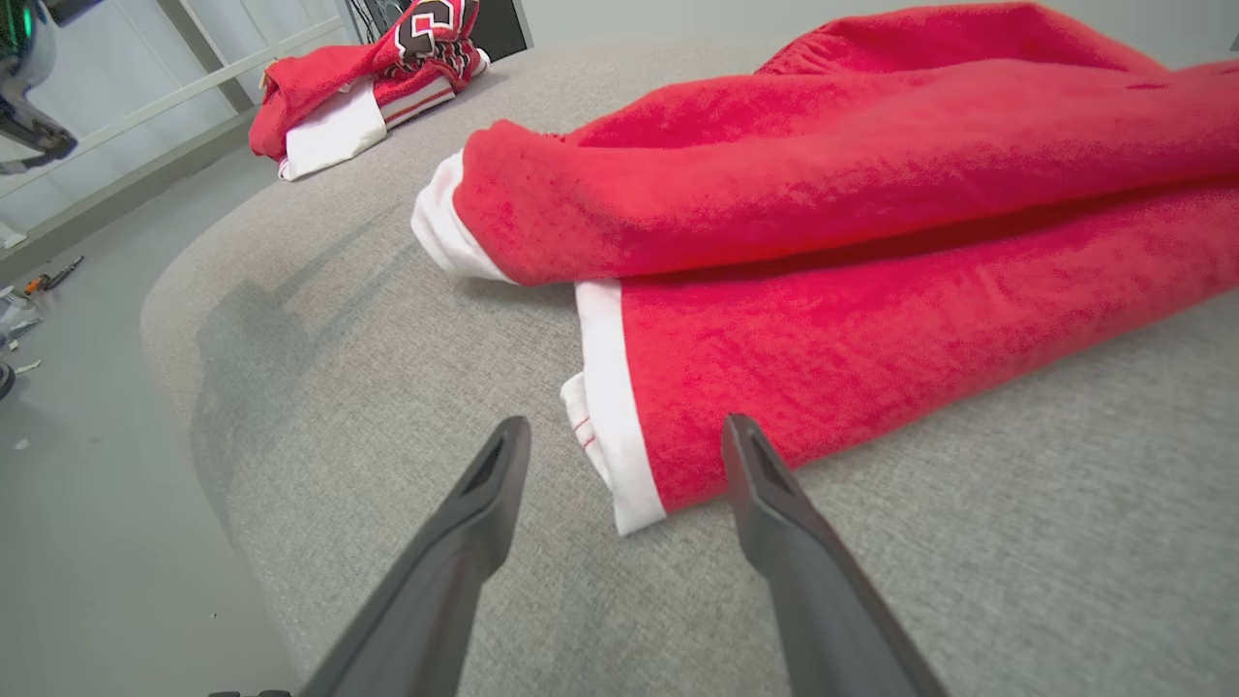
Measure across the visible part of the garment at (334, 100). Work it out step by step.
Actual size ≈ 20.0 cm
Endpoints: (250, 136), (472, 42)
Apparent size = √((472 − 250)² + (136 − 42)²) = 241 px
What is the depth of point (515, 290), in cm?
19.1
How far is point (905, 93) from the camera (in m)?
0.126
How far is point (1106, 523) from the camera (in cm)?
9.2
